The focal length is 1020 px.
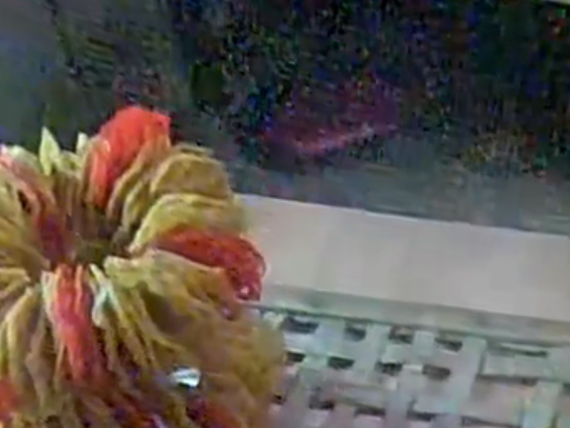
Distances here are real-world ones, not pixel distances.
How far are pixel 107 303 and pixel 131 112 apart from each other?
11.4 cm

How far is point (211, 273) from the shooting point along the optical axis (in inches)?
20.94

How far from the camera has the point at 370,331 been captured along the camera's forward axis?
30.42 inches

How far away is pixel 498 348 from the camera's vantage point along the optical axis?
2.441 ft

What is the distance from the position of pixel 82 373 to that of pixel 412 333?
1.078 feet

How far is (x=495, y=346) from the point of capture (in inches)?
29.33

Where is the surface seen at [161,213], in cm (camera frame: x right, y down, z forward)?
(-6.2, 0.1, 54.4)

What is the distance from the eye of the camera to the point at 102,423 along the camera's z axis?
55.8cm

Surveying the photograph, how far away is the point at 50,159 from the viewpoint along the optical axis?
0.589 meters

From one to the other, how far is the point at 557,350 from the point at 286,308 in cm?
21.2

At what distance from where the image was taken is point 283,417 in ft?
2.368

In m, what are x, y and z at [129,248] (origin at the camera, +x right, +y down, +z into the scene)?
(-0.079, 0.019, 0.548)

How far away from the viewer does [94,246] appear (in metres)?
0.551

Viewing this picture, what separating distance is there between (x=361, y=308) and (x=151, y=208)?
0.285 m

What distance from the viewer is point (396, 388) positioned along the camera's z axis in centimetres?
73.7

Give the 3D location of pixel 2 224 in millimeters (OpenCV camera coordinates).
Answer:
(-146, 7, 562)
